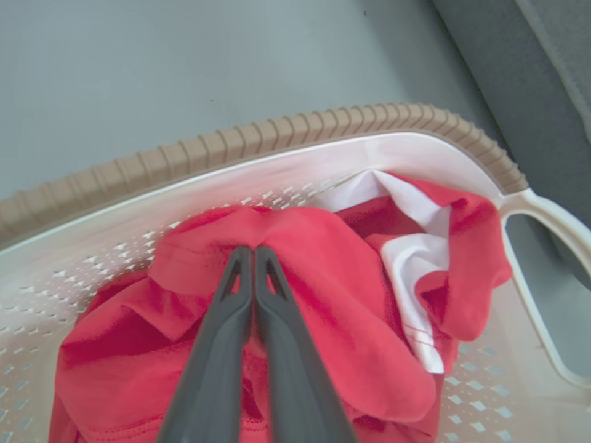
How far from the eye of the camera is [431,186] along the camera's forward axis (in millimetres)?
128

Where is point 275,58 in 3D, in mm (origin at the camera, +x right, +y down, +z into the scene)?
(-23, -188, 341)

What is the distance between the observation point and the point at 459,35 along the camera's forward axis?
1.030ft

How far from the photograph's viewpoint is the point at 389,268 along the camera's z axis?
0.410 feet

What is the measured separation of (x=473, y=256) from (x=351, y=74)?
336mm

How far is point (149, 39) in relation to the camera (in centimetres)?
26.9

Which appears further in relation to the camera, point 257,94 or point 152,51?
point 257,94

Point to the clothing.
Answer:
[345,295]

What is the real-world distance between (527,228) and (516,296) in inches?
10.37

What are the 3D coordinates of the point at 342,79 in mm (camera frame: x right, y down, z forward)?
(59, -179, 384)

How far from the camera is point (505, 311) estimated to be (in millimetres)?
149

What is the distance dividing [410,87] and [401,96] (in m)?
0.016

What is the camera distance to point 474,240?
0.403 ft

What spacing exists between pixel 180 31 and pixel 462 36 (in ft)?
0.932

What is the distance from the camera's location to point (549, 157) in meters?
0.298

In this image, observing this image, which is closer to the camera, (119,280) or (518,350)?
(119,280)

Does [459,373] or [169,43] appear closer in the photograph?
[459,373]

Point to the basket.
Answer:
(295, 131)

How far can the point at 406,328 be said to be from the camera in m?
0.124
